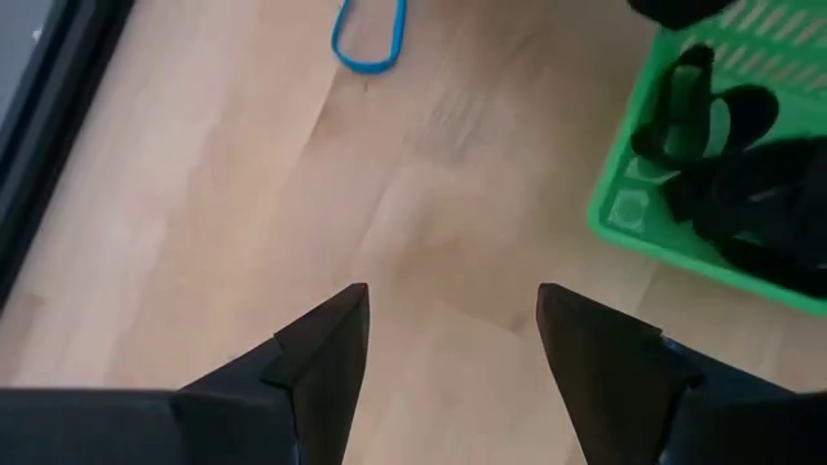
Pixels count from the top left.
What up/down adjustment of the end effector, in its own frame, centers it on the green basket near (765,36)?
It's 7.5 centimetres up in the gripper's frame.
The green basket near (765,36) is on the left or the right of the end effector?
Easy: right.
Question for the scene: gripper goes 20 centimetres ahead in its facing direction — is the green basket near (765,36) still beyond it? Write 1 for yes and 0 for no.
0
